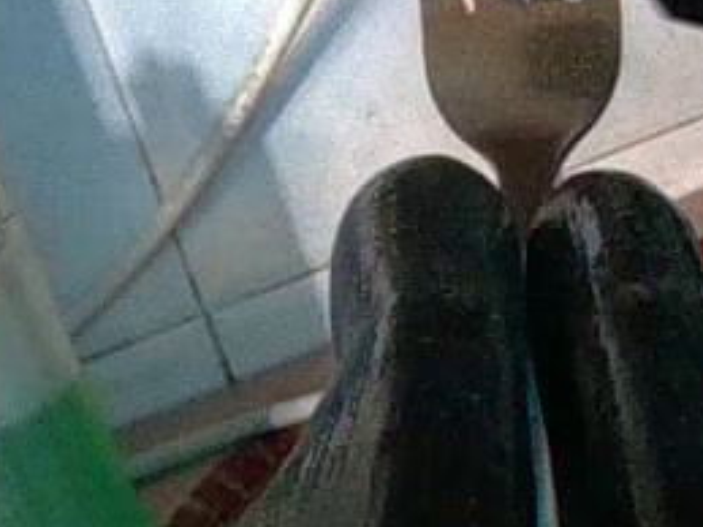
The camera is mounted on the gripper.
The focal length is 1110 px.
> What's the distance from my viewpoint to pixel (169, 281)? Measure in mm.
Looks like 515mm.
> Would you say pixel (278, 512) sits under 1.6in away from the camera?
No.
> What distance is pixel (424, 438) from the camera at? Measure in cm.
Its depth is about 6.5cm.
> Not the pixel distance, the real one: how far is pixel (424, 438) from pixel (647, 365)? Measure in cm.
Best guess: 1.6cm.
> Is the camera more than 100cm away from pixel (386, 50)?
No.
